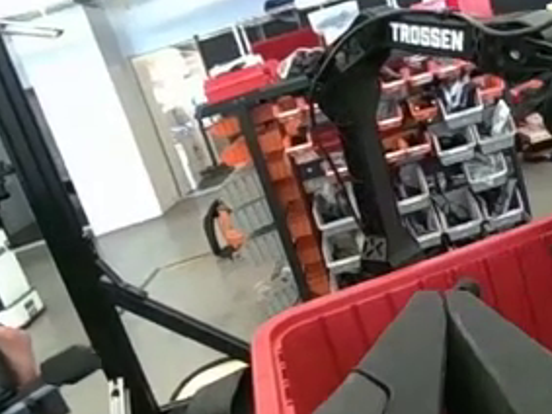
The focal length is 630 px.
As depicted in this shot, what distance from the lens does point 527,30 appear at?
523mm

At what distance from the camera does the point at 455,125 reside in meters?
2.209

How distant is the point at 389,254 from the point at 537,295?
260 millimetres

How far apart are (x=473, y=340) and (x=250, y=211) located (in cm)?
277.8

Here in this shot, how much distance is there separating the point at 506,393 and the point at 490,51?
54.1 cm

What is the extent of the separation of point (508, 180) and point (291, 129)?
2.784 ft

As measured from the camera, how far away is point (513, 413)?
0.062 m

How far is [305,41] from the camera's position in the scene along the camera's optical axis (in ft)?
12.102

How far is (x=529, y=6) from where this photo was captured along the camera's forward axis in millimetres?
4401

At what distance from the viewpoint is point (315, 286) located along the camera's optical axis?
9.066ft

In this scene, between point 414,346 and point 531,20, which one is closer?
point 414,346

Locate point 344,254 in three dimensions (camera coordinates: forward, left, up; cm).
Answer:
(241.0, -27.0, -18.3)

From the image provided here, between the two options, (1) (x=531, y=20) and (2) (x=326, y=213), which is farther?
(2) (x=326, y=213)

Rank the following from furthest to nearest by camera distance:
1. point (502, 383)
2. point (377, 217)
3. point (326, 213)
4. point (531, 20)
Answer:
1. point (326, 213)
2. point (377, 217)
3. point (531, 20)
4. point (502, 383)

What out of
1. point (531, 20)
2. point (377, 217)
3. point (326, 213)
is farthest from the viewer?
point (326, 213)

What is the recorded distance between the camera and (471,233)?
7.547 feet

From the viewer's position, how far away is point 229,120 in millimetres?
2773

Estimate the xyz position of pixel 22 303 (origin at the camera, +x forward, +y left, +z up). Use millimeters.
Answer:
(4578, 1692, -657)

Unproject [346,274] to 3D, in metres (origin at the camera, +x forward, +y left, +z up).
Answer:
(2.437, -0.281, -0.261)

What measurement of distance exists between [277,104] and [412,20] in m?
1.906

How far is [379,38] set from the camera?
665 mm
